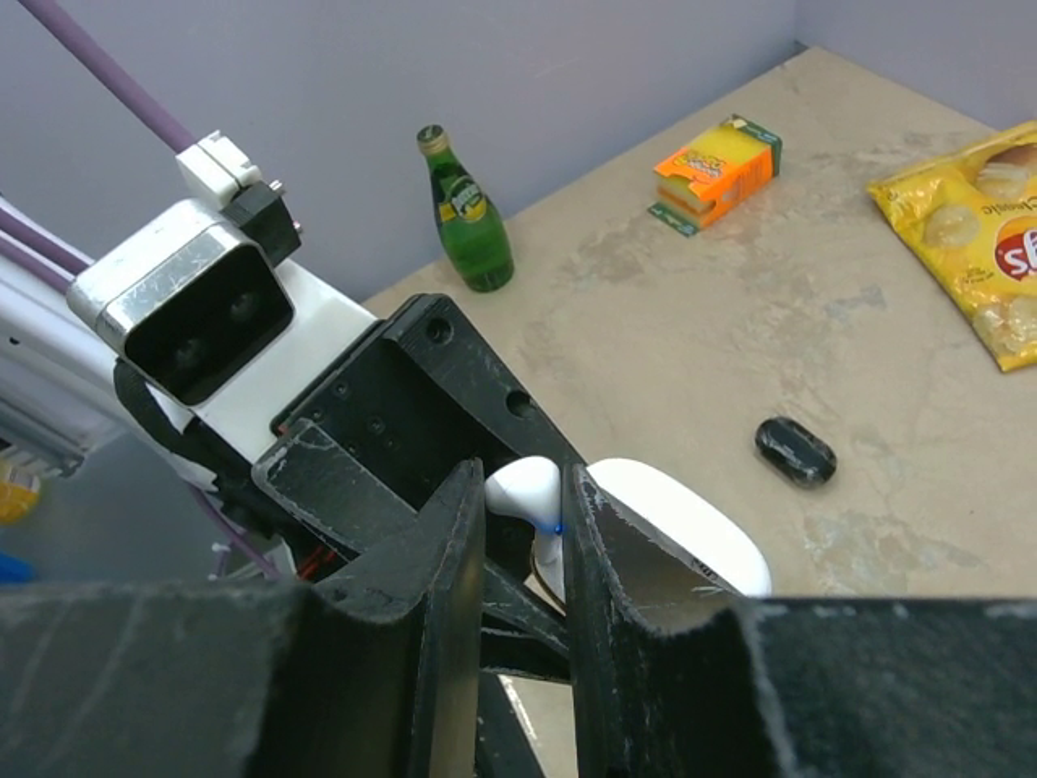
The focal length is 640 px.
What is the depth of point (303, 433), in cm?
17.0
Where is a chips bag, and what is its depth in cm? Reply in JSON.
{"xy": [963, 209], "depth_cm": 57.6}
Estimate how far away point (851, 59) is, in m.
0.773
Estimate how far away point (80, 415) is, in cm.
71.8
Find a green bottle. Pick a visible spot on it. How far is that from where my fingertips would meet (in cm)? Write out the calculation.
Where the fingertips would meet: at (525, 475), depth: about 14.9 cm
Green bottle: at (473, 235), depth: about 64.8 cm
Forward = object depth - fingertip depth = 64.8 - 14.9 = 49.9 cm
Right of the fingertips: about -5.7 cm
Down from the fingertips: about -18.3 cm
Total distance = sqrt(forward^2 + right^2 + down^2) = sqrt(49.9^2 + (-5.7)^2 + (-18.3)^2) = 53.5 cm
